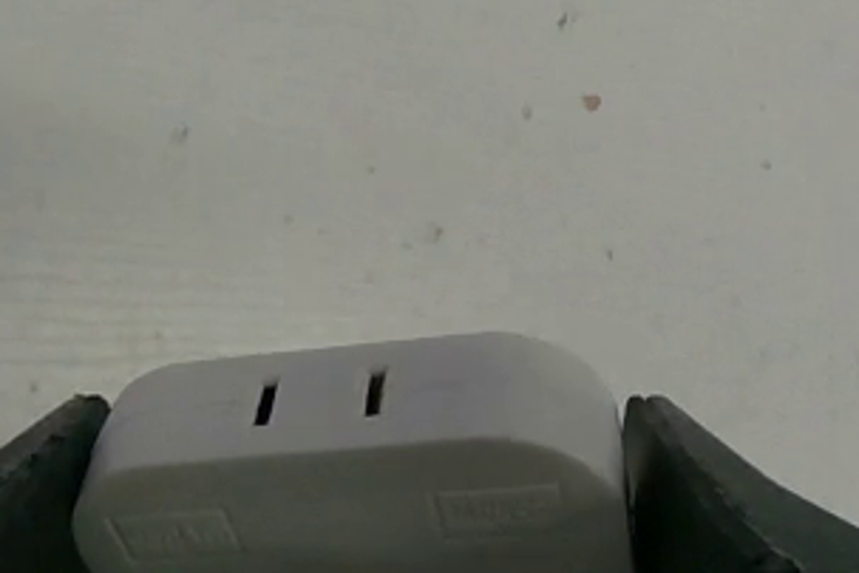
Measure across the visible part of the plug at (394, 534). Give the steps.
Physical size ≈ 6.2 cm
Endpoints: (89, 565), (625, 512)
Apparent size = √((625 - 89)² + (565 - 512)²) = 539 px
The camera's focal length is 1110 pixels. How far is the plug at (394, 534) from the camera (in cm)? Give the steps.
Depth = focal length · physical size / apparent size = 1110 · 6.2 / 539 = 12.8 cm
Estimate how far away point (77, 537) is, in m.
0.127
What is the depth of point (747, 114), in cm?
36.8
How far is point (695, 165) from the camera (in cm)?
35.6
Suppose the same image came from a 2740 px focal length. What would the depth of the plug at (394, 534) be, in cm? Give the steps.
Depth = focal length · physical size / apparent size = 2740 · 6.2 / 539 = 31.5 cm
